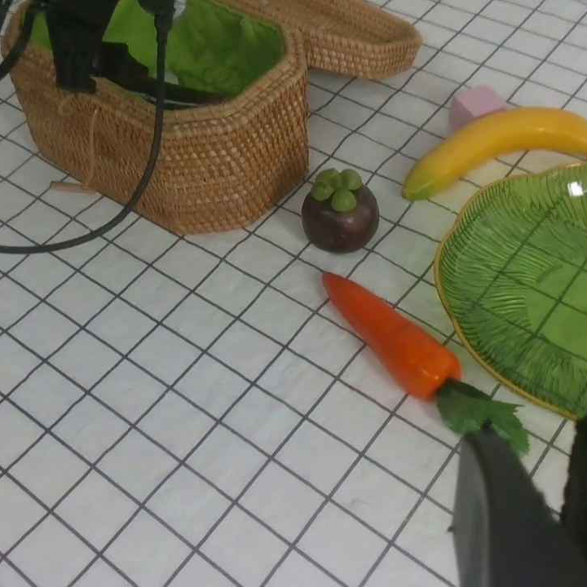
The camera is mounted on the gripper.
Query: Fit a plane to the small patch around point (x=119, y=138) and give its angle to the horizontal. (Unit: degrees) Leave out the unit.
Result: 89
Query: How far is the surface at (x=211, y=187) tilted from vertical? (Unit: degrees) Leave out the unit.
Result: 3
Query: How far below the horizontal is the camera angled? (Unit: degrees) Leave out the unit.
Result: 51
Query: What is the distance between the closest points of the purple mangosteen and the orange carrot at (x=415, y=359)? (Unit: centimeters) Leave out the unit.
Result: 2.9
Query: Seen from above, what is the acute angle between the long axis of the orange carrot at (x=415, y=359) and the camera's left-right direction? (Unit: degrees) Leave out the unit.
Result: 53
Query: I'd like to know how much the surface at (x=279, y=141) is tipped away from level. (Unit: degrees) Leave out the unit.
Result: 89
